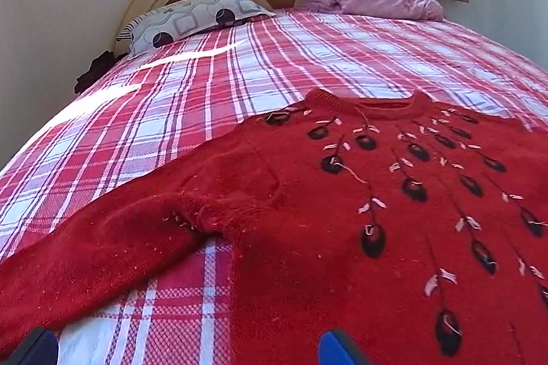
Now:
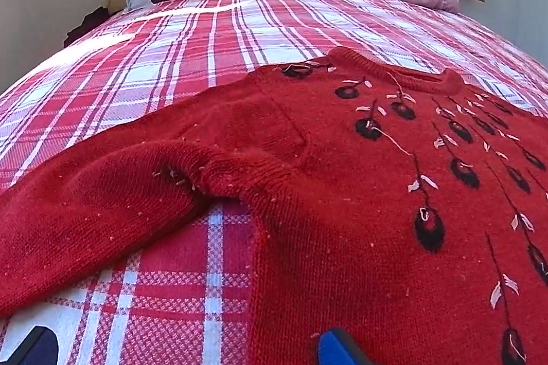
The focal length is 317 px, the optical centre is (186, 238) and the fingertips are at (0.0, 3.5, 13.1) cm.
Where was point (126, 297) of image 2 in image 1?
[148, 308]
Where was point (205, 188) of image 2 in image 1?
[200, 227]
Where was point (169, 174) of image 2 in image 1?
[174, 218]
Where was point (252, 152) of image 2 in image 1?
[234, 197]
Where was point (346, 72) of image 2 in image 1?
[319, 113]
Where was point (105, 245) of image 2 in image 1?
[131, 272]
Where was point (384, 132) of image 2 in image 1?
[345, 166]
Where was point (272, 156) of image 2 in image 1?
[250, 198]
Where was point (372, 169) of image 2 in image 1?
[330, 198]
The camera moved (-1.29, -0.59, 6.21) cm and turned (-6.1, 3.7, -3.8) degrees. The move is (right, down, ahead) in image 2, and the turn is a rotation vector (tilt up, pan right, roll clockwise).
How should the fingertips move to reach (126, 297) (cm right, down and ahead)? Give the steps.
In image 1: (148, 308)
Lens distortion: small
With the camera's turn undone = (148, 308) rotated by (6.1, -3.7, 3.8) degrees = (124, 271)
Shift in y = 271 - 297 = -26 px
Pixels from centre = 271 - 238 = 33 px
Depth = (focal length * move down - pixels from centre * move ahead) / shift = (317 * (-0.59) - 33 * 6.21) / (-26) = (-187.03 - 204.93) / (-26) = -391.96 / (-26) = 15.1 cm
Right of the camera = (x - centre x) * depth / focal length = (126 - 186) * 15.1 / 317 = -2.9 cm
Down from the camera = (y - centre y) * depth / focal length = (297 - 238) * 15.1 / 317 = 2.8 cm
Offset = (right, down, depth) - fingertips = (-2.9, 2.8, 15.1) - (0.0, 3.5, 13.1) = (-2.9, -0.7, 2.0) cm
Would the fingertips close on that exact spot? no
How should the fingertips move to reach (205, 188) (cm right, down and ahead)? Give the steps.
In image 1: (200, 227)
Lens distortion: small
With the camera's turn undone = (200, 227) rotated by (6.1, -3.7, 3.8) degrees = (181, 193)
Shift in x = 181 - 205 = -24 px
Pixels from centre = 181 - 186 = -5 px
Depth = (focal length * move right - pixels from centre * move ahead) / shift = (317 * (-1.29) - (-5) * 6.21) / (-24) = (-408.93 - (-31.05)) / (-24) = -377.88 / (-24) = 15.7 cm
Right of the camera = (x - centre x) * depth / focal length = (205 - 186) * 15.7 / 317 = 0.9 cm
Down from the camera = (y - centre y) * depth / focal length = (188 - 238) * 15.7 / 317 = -2.5 cm
Offset = (right, down, depth) - fingertips = (0.9, -2.5, 15.7) - (0.0, 3.5, 13.1) = (0.9, -6.0, 2.6) cm
Would the fingertips close on that exact spot? no
